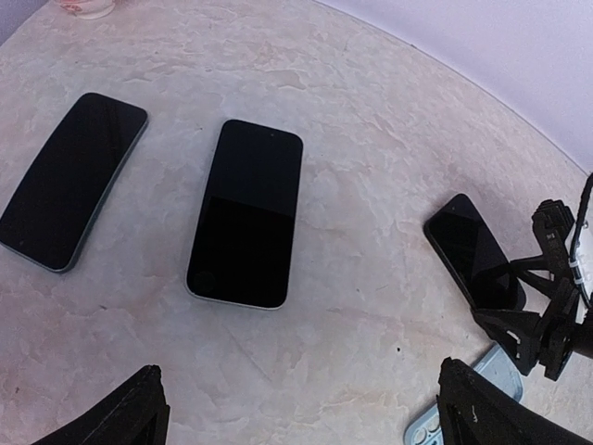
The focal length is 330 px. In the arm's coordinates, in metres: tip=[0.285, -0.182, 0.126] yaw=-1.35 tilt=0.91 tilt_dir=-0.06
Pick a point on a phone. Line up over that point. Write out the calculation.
Phone: pixel (48, 218)
Where the gripper would land: (238, 369)
Error right in the picture ≈ -0.144 m
Error up in the picture ≈ 0.087 m
Picture right, in the arm's axes = (cos(yaw), sin(yaw)) = (cos(-1.35), sin(-1.35)) = (0.219, -0.976)
Picture up, in the arm's axes = (-sin(yaw), cos(yaw)) = (0.976, 0.219)
Move = error right * picture right + error up * picture up = -0.144 * (0.219, -0.976) + 0.087 * (0.976, 0.219) = (0.053, 0.160) m
New position = tip + move = (0.285, -0.182) + (0.053, 0.160) = (0.338, -0.022) m
Distance to move = sqrt(0.053^2 + 0.160^2) = 0.169 m
Already lined up (within 0.02 m)? 0.169 >= 0.02, so no
